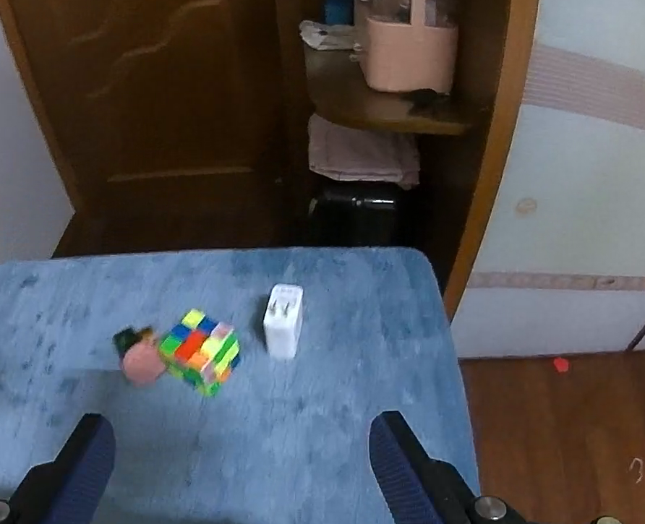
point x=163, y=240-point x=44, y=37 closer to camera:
Point x=44, y=37.
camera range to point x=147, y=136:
1333 mm.
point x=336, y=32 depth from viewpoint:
952 mm.
